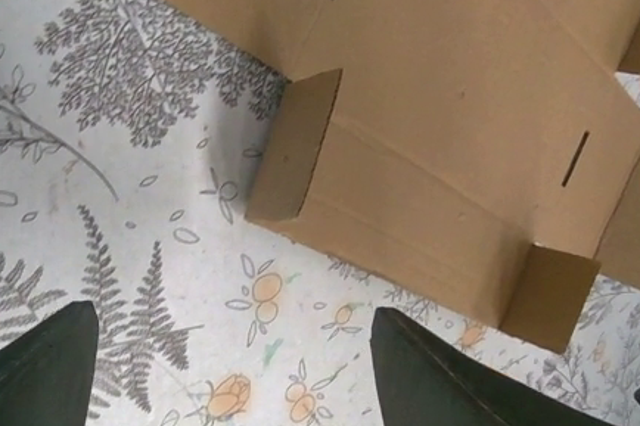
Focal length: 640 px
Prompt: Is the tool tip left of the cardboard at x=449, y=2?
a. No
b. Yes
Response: b

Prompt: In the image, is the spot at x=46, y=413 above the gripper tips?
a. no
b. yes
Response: a

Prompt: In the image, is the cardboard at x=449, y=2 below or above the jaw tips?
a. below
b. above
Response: b

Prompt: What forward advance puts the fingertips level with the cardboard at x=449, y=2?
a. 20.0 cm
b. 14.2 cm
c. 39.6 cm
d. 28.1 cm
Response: b

